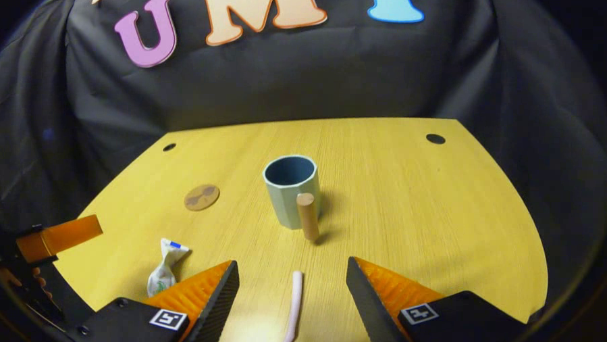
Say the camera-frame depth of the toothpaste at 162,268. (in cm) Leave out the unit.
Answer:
22.8
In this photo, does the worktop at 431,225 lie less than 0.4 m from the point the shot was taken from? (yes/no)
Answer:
Yes.
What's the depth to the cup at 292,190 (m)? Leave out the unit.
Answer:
0.276
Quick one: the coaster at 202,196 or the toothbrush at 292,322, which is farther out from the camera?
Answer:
coaster
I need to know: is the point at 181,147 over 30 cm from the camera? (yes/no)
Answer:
Yes.
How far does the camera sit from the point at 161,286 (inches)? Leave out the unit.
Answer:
8.2
